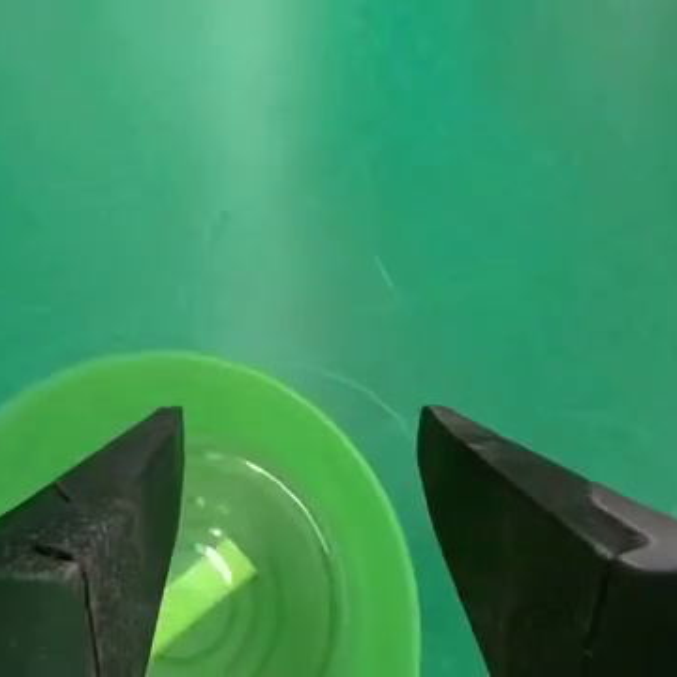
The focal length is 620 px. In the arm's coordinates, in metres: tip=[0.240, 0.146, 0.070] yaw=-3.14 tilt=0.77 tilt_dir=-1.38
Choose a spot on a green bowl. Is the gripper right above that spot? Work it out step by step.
Green bowl: at (281, 546)
Where the gripper would land: (346, 508)
Error right in the picture ~ -0.020 m
Error up in the picture ~ -0.011 m
Picture right, in the arm's axes = (cos(yaw), sin(yaw)) = (cos(-3.14), sin(-3.14)) = (-1.000, -0.002)
Picture up, in the arm's axes = (-sin(yaw), cos(yaw)) = (0.002, -1.000)
Move = error right * picture right + error up * picture up = -0.020 * (-1.000, -0.002) + (-0.011) * (0.002, -1.000) = (0.020, 0.011) m
Goal = tip + move = (0.240, 0.146) + (0.020, 0.011) = (0.260, 0.157) m
Length of the move = sqrt(0.020**2 + 0.011**2) = 0.023 m
Lined up (within 0.02 m)? 0.023 >= 0.02, so no
